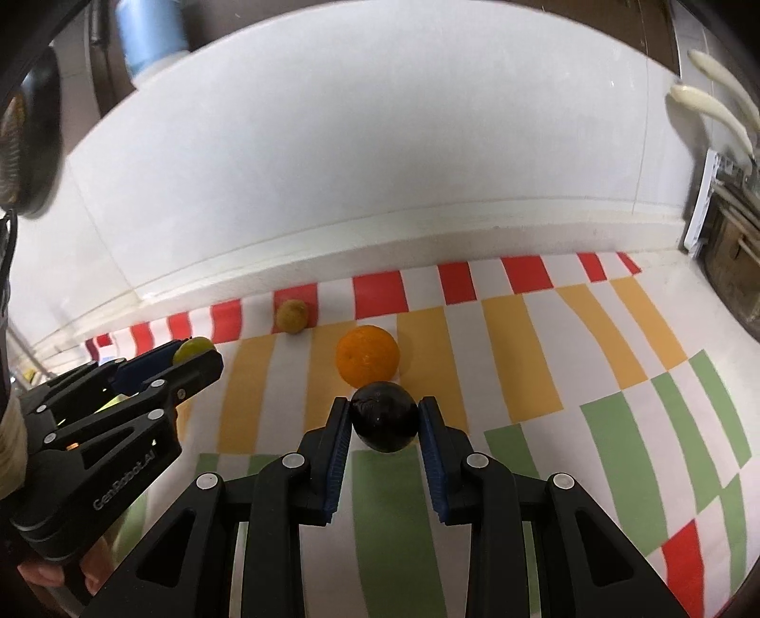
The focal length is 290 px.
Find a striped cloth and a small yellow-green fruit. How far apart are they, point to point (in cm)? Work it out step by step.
Striped cloth: at (552, 359), depth ≈ 18.3 cm
Small yellow-green fruit: at (291, 318), depth ≈ 22.8 cm
Offset across the image ≈ 19.7 cm
Depth offset = 22.8 - 18.3 = 4.5 cm
Distance = √(offset across the image² + depth offset²) = √(19.7² + 4.5²) = 20.2 cm
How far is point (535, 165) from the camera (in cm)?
20.5
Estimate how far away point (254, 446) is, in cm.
17.1
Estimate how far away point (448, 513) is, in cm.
6.7
